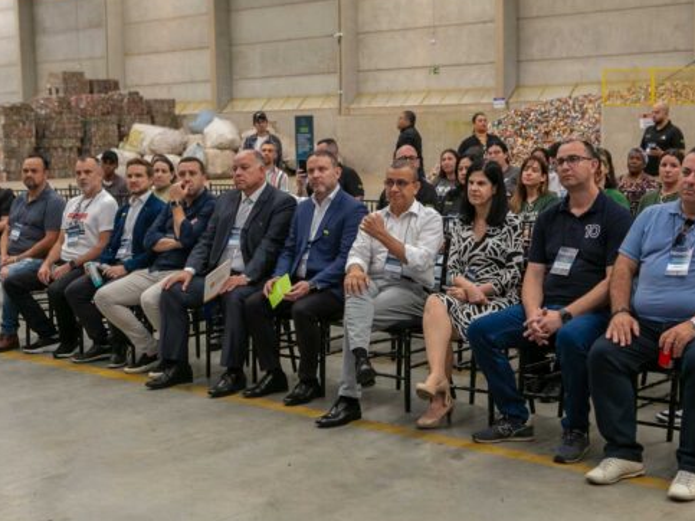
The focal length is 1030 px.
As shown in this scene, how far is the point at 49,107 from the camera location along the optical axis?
841 inches

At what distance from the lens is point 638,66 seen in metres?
17.2

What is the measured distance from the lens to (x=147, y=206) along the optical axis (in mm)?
7048

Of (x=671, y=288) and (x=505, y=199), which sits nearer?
(x=671, y=288)

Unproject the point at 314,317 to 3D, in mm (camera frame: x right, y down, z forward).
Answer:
(-187, 321, 5794)

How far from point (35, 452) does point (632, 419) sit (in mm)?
2875

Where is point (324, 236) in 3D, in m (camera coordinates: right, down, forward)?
(-0.14, -0.14, 6.06)

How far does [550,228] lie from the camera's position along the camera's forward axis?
201 inches

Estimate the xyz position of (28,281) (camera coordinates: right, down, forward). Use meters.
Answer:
(-2.31, 0.15, 7.41)

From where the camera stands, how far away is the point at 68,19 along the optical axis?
89.0 feet

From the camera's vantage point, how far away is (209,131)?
22140 mm

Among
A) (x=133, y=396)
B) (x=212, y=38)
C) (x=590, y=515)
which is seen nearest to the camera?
(x=590, y=515)

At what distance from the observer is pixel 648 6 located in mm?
17007

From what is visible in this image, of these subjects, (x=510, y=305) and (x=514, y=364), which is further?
(x=514, y=364)

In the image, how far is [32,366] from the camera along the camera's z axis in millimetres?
7116

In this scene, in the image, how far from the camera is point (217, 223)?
21.7 feet

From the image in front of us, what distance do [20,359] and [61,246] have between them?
855mm

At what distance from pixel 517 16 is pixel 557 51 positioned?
1.05 metres

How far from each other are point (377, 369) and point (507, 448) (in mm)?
1949

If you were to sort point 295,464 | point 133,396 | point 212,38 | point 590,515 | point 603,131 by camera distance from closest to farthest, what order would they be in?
point 590,515, point 295,464, point 133,396, point 603,131, point 212,38

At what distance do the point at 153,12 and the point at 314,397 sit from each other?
68.3ft

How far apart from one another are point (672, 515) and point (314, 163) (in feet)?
9.69

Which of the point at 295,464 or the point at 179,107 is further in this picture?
the point at 179,107
